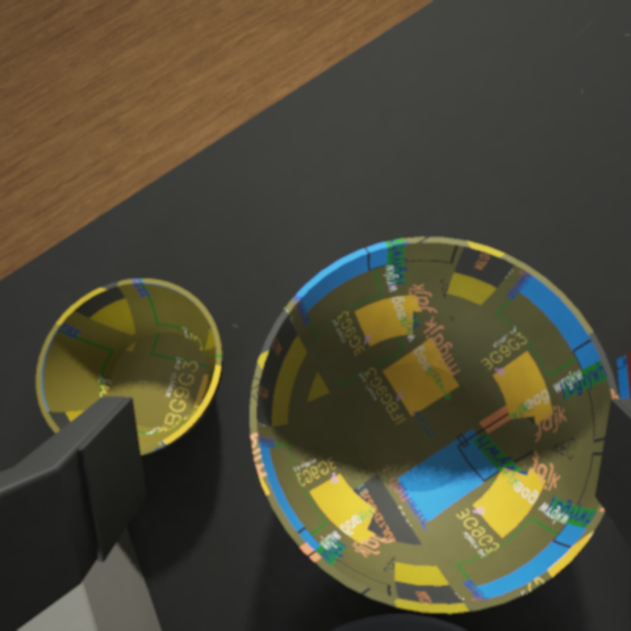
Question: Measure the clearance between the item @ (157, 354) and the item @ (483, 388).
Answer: 27 mm

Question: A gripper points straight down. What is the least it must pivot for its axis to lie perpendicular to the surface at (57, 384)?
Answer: 74 deg

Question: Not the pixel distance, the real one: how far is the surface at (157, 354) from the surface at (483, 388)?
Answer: 177 mm

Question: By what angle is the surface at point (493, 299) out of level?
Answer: 74 deg

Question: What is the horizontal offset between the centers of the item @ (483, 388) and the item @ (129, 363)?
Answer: 139 mm

